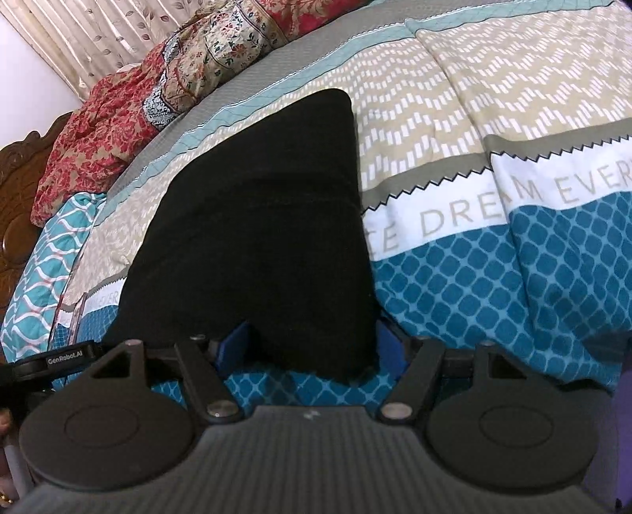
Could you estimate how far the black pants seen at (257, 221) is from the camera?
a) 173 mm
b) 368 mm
a) 173 mm
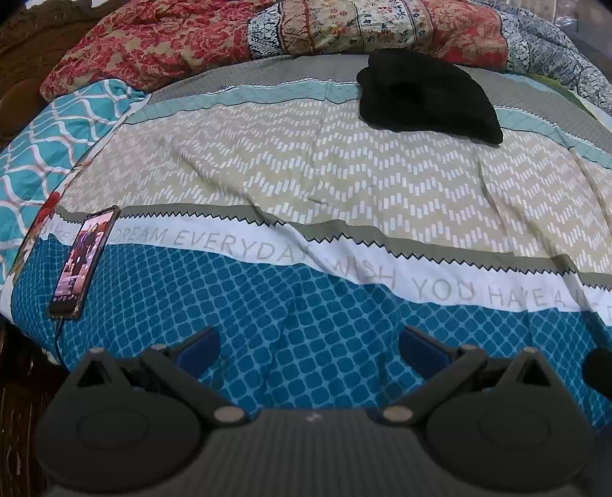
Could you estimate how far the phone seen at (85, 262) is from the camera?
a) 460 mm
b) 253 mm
b) 253 mm
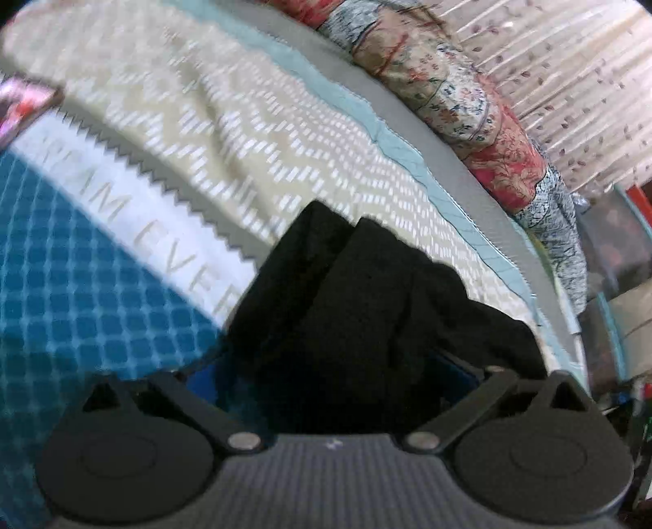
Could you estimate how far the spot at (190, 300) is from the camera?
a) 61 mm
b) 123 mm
b) 123 mm
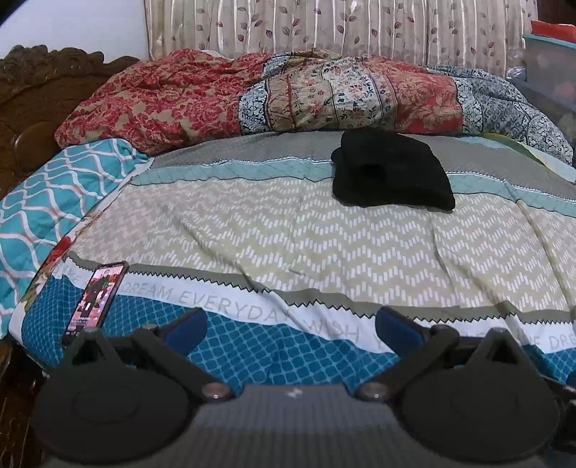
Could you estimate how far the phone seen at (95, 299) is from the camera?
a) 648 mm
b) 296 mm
b) 296 mm
